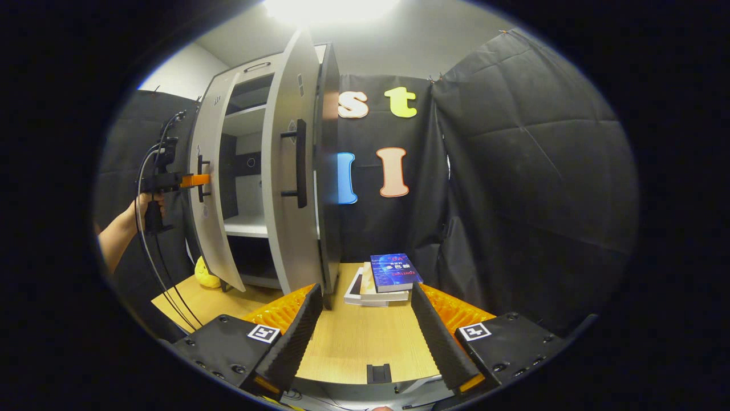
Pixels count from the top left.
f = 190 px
Operator: distance from camera to the surface at x=275, y=142 in inches?
Robot: Roughly 8.4 inches.
Operator: quick q: the surface at x=241, y=273 under 33 inches from the cam? True or false?
Robot: true
Operator: What distance is the surface at x=224, y=174 from the camera at in inches?
Robot: 24.3 inches from the camera.
Operator: Looking at this photo, what's the depth of the surface at x=359, y=156 in inches?
Robot: The camera is 39.6 inches from the surface at x=359, y=156.
Operator: I'd like the distance from the camera to the surface at x=344, y=285. Use inches.
Robot: 29.7 inches from the camera.
